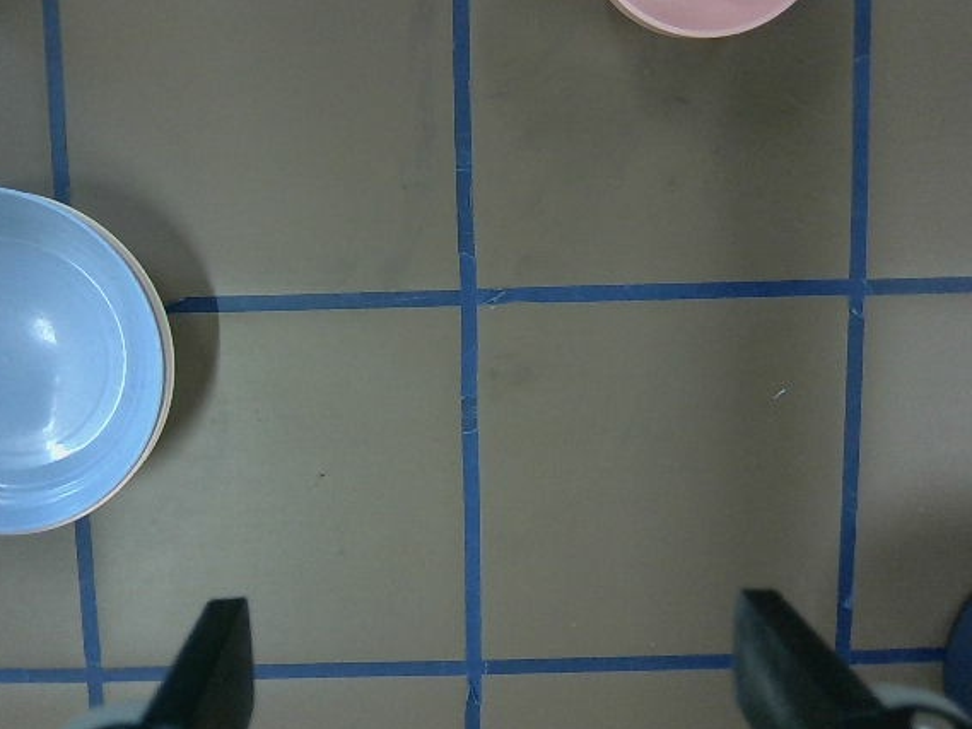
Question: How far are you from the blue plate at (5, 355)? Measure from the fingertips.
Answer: 42.9 cm

